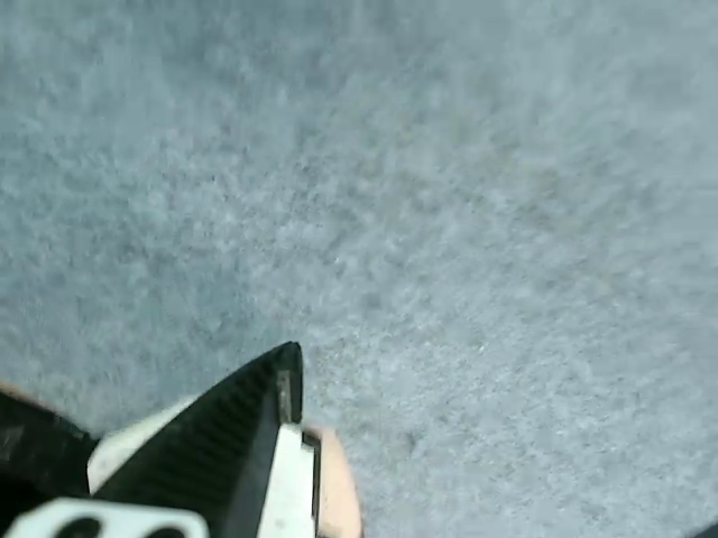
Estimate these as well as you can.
the spot at pixel 257,268 depth from viewpoint - 220 millimeters
distance between the spot at pixel 167,44 and the spot at pixel 121,232 - 77 millimeters
nearest to cam (the spot at pixel 407,487|the spot at pixel 98,117) - The spot at pixel 98,117
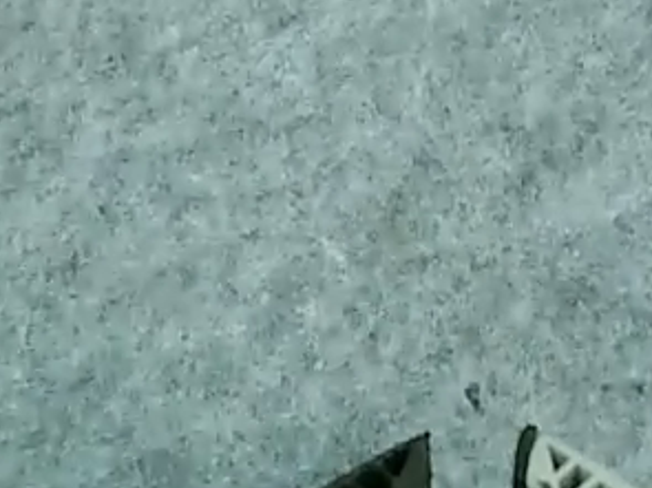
the spot at pixel 23,301 depth from viewpoint - 183 millimeters
distance between the spot at pixel 436,310 and the spot at pixel 23,301 - 75 millimeters
nearest to cam (the spot at pixel 160,422|the spot at pixel 7,179) - The spot at pixel 160,422
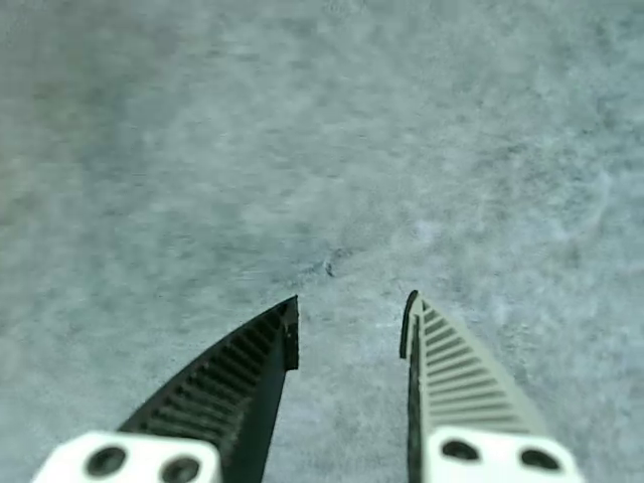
the spot at pixel 282,151 depth from viewpoint - 172 millimeters
distance between the spot at pixel 282,151 and the spot at pixel 31,464 - 208 millimeters
nearest to cam (the spot at pixel 31,464|the spot at pixel 328,457) - The spot at pixel 328,457
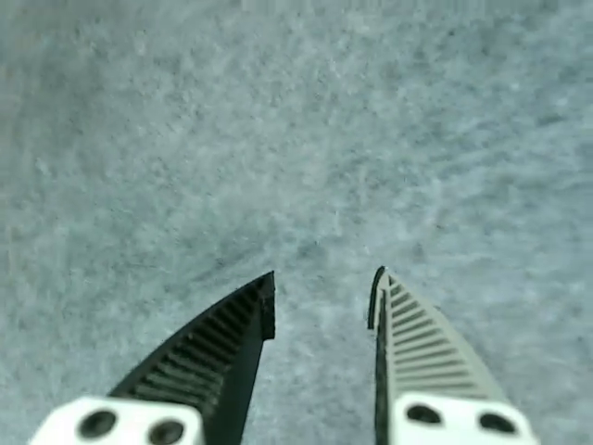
the spot at pixel 213,294 depth from viewpoint - 172 millimeters
distance between the spot at pixel 152,409 and the spot at pixel 213,294 - 98 millimeters
nearest to cam (the spot at pixel 277,393|the spot at pixel 152,409) - The spot at pixel 152,409
